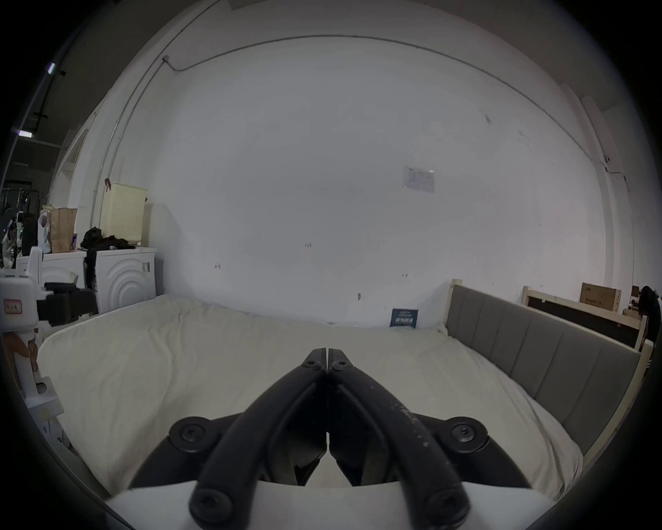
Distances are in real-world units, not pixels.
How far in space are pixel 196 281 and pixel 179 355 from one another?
86.2cm

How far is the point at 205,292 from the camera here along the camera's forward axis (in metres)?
1.226

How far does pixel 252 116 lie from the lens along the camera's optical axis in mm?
1121

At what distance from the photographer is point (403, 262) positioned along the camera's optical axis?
3.746ft

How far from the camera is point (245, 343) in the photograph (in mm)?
743

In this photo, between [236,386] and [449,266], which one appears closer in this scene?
[236,386]

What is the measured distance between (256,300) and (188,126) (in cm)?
168.9

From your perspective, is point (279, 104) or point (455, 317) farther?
point (279, 104)

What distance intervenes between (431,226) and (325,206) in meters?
0.681

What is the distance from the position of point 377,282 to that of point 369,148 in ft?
2.809

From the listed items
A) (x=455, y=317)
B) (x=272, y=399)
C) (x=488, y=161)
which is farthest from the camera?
(x=488, y=161)

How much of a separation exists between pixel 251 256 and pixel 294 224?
346mm

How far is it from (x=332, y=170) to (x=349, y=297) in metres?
0.792

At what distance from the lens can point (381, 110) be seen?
1073 millimetres

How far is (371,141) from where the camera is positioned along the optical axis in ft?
3.608

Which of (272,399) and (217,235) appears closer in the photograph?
(272,399)

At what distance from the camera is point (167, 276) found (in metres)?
1.249

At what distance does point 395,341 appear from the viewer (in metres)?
0.908

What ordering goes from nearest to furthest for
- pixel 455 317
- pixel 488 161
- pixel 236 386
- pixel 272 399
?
pixel 272 399 → pixel 236 386 → pixel 455 317 → pixel 488 161

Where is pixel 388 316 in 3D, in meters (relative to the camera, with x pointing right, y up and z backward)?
(0.361, -0.319, -1.165)

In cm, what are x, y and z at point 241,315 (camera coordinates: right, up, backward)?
(-52.7, -29.2, -104.7)

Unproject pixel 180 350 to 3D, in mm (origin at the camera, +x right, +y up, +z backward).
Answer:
(-578, -324, -557)

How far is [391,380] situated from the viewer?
0.581 m
